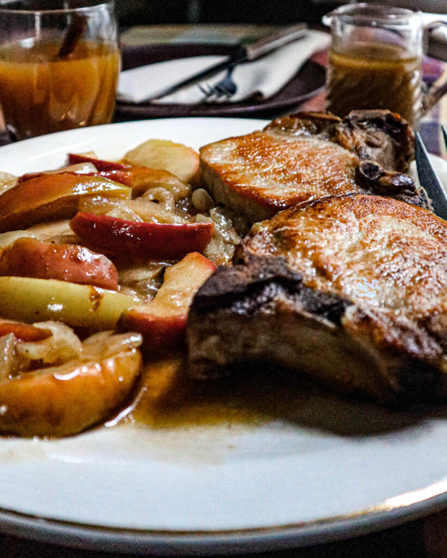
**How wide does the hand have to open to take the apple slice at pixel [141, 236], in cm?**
About 1.9 cm, judging by the image.

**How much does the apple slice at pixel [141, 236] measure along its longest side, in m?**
0.075 m, roughly.

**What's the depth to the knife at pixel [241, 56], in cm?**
I'd estimate 72.8 cm.

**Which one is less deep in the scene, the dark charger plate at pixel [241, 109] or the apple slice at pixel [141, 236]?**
The nearer one is the apple slice.

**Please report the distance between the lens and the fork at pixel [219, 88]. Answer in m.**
I'd say 0.673 m.

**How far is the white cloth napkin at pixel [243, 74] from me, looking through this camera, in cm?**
The white cloth napkin at pixel [243, 74] sits about 70.9 cm away.

